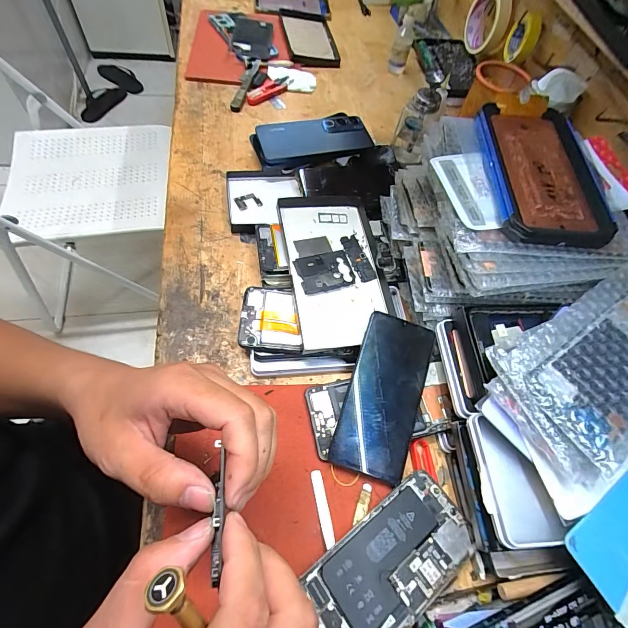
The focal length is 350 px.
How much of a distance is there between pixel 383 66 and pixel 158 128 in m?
0.581

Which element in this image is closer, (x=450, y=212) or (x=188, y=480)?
(x=188, y=480)

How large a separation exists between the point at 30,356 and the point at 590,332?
44.0 centimetres

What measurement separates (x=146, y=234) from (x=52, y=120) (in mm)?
408

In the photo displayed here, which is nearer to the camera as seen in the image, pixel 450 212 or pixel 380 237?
pixel 450 212

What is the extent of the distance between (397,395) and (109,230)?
727mm

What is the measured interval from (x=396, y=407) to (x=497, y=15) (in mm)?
657

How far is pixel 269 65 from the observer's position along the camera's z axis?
0.617 meters

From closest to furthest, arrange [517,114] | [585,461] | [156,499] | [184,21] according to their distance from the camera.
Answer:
[156,499], [585,461], [517,114], [184,21]

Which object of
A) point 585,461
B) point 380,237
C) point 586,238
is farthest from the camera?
point 380,237

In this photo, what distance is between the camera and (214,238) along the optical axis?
456 millimetres

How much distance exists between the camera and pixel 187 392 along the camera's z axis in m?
0.194

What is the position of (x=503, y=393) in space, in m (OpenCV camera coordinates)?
(0.152, 0.063, 0.283)

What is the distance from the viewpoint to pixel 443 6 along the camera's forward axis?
67.3 centimetres

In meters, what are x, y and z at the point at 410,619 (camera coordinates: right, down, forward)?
(0.075, 0.237, 0.276)

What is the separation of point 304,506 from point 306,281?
8.95 inches

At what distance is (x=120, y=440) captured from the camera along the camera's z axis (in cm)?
19.7

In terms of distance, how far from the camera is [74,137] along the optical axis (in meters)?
0.871

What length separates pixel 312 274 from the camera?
410 mm

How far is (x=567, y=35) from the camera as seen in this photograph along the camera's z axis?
47.2cm

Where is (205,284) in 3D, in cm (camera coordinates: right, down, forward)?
(-12.9, -3.6, 42.1)

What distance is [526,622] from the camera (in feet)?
0.883

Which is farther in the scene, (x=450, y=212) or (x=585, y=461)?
(x=450, y=212)
